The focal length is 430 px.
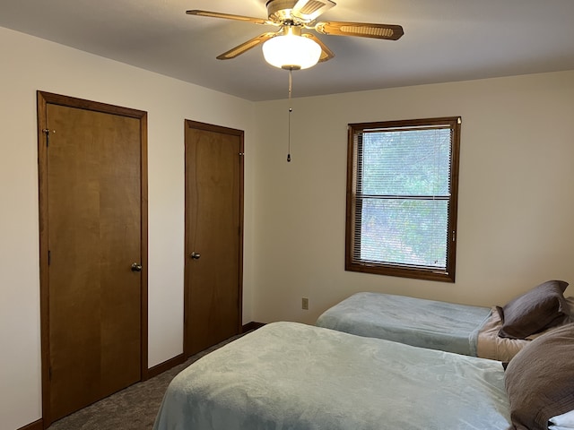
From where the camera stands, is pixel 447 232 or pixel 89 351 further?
pixel 447 232

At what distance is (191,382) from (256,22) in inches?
67.5

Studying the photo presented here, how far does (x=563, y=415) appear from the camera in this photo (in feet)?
5.17

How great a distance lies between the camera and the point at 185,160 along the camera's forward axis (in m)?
3.80

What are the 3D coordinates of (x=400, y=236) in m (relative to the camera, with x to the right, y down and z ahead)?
(1.03, 0.19, 3.96)

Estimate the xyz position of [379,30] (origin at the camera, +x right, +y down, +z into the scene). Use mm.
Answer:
(415, -829, 1945)

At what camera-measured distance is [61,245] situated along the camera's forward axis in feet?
9.42

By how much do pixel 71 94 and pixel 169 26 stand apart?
0.94m

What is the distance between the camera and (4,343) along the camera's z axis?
258 centimetres

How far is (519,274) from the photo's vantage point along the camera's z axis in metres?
3.46

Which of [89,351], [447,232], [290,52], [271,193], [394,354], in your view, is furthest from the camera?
[271,193]

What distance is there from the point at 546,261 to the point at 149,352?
3238mm

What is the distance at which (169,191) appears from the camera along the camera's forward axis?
3.68m

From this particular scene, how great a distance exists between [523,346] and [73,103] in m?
3.24

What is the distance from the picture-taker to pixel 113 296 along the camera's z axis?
3.25m

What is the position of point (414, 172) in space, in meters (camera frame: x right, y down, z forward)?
(1.14, -0.38, 3.87)

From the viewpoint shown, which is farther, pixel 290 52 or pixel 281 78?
pixel 281 78

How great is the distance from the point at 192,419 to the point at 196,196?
229 cm

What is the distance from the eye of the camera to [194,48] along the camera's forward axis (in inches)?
111

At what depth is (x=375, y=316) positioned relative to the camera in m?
3.18

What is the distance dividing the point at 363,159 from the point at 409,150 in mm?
433

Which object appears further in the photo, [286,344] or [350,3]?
[286,344]

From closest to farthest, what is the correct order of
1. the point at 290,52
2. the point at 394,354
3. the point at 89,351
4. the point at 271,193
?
the point at 290,52
the point at 394,354
the point at 89,351
the point at 271,193
